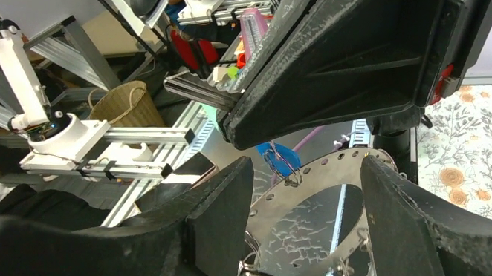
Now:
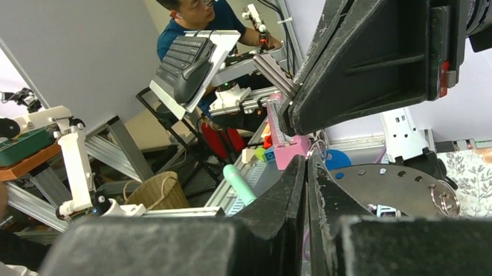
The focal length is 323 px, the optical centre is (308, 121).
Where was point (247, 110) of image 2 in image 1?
[219, 21]
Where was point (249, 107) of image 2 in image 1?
[222, 18]
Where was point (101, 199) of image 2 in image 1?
[58, 114]
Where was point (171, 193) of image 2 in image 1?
[140, 103]
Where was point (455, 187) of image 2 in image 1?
[430, 124]
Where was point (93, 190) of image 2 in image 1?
[47, 104]
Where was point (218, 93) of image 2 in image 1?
[186, 0]
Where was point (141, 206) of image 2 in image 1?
[105, 122]
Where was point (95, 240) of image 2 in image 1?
on the gripper
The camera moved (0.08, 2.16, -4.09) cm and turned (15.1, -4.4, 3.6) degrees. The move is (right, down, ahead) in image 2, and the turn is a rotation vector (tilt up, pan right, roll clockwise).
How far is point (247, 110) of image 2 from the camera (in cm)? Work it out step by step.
Match in image 1: (219, 21)
Lens distortion: small
With the camera's turn undone = (219, 21) rotated by (-15.1, 4.4, -3.6) degrees = (245, 115)
Disparity in y = 115 − 110 = 5 px, too small to triangulate
Depth by eye ≈ 143.3 cm
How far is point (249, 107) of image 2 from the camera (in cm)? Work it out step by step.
Match in image 1: (222, 18)
Lens distortion: small
With the camera's turn undone = (222, 18) rotated by (-15.1, 4.4, -3.6) degrees = (248, 112)
Disparity in y = 112 − 107 = 5 px, too small to triangulate
Depth by eye ≈ 142.4 cm
